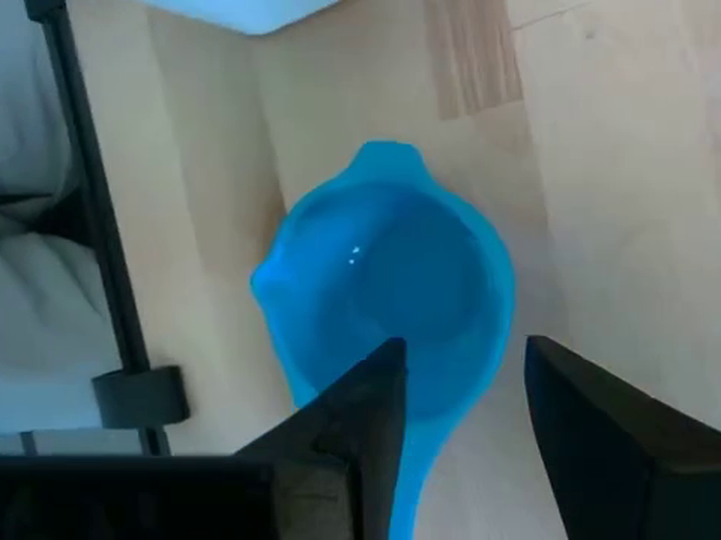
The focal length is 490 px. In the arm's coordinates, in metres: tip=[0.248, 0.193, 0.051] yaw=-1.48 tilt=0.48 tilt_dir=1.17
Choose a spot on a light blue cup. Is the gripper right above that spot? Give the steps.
Light blue cup: pixel (391, 306)
Where the gripper would land: (522, 307)
Gap right in the picture ≈ -0.045 m
Gap up in the picture ≈ -0.003 m
Picture right, in the arm's axes = (cos(yaw), sin(yaw)) = (cos(-1.48), sin(-1.48)) = (0.091, -0.996)
Picture up, in the arm's axes = (-sin(yaw), cos(yaw)) = (0.996, 0.091)
Move = gap right × picture right + gap up × picture up = -0.045 × (0.091, -0.996) + (-0.003) × (0.996, 0.091) = (-0.007, 0.045) m
New position = tip + move = (0.248, 0.193) + (-0.007, 0.045) = (0.241, 0.238) m
Length of the move = √((-0.007)² + 0.045²) = 0.046 m
Lined up (within 0.02 m)? 0.046 ≥ 0.02, so no
